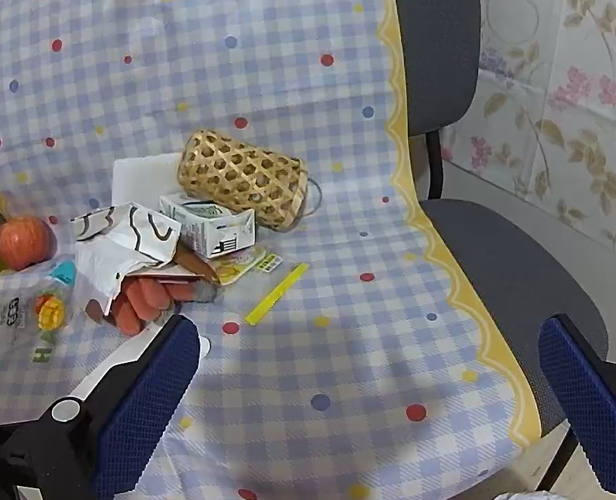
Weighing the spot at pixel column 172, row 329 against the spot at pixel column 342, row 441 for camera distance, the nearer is the spot at pixel column 172, row 329.
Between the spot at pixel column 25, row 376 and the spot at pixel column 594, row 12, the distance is 0.76 m.
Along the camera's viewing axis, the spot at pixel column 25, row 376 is 0.34 m out.
